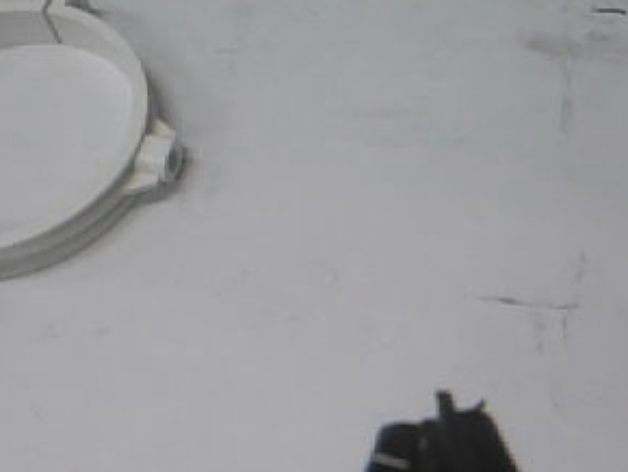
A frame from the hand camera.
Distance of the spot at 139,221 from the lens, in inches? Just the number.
16.6
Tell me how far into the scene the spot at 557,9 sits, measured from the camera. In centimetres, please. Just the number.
45.0
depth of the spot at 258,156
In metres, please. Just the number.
0.431
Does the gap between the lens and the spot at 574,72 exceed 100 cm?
nope
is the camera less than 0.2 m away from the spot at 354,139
nope
